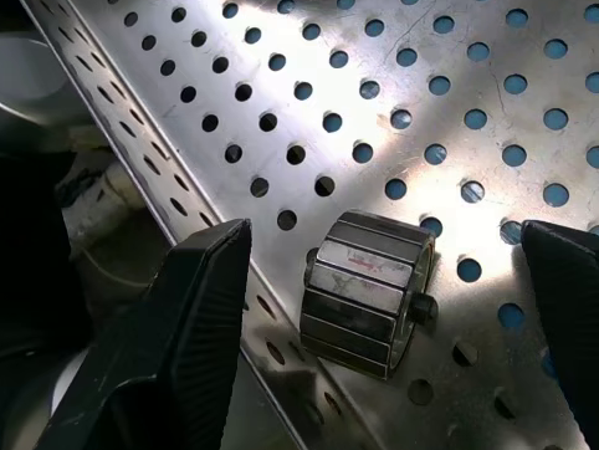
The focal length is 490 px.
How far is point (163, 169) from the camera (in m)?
0.144
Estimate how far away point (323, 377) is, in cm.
11.8
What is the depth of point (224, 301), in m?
0.082
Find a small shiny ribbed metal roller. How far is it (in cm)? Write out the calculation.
Position in the image: (365, 277)
Endpoints: (349, 366), (391, 221)
Apparent size = sqrt((391 - 349)^2 + (366 - 221)^2) = 151 px
Real size: about 3.3 cm
Depth = focal length * real size / apparent size = 490 * 3.3 / 151 = 10.7 cm
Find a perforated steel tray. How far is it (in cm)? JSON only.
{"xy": [465, 64], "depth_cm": 13.2}
